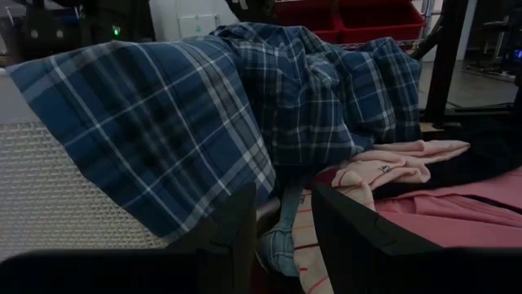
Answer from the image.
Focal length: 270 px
Question: does the black garment at pixel (492, 158) fall within 90 mm of gripper tips
Answer: Nope

